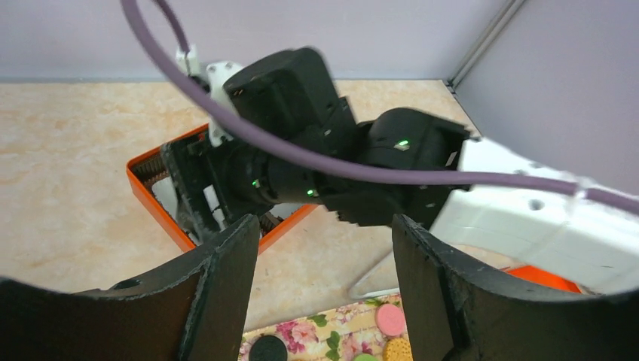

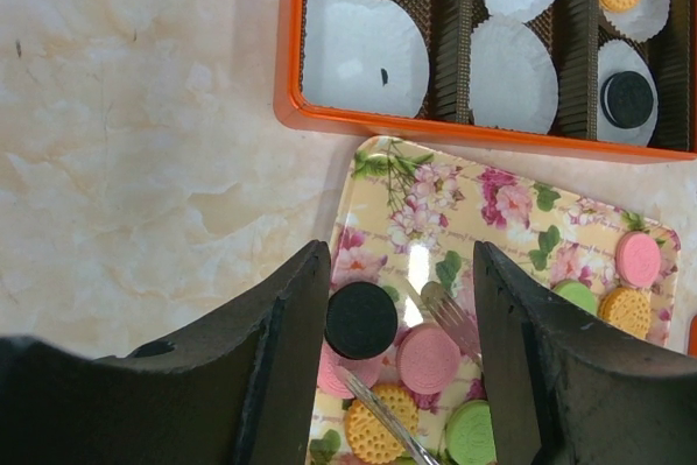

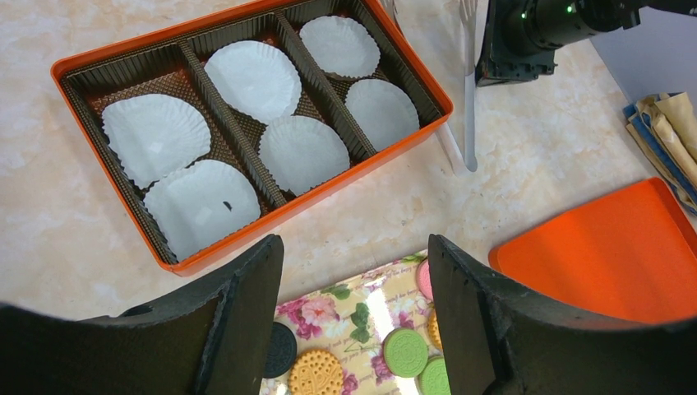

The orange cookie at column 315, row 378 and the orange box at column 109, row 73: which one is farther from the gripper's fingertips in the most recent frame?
the orange box
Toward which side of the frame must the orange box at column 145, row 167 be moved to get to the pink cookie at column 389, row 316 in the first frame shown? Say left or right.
right
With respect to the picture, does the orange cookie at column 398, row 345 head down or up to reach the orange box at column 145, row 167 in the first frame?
up
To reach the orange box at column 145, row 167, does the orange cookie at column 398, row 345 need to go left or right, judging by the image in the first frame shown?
left
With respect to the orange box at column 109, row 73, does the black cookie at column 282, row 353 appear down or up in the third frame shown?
down
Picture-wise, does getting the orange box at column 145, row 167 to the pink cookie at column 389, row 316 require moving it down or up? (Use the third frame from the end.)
down
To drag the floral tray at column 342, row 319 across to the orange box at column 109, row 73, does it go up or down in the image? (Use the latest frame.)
up
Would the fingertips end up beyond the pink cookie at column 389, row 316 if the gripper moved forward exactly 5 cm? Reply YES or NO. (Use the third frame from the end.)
NO
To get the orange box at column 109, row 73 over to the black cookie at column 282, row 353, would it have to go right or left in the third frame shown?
right
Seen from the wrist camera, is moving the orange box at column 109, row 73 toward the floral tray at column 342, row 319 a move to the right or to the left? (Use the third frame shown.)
right
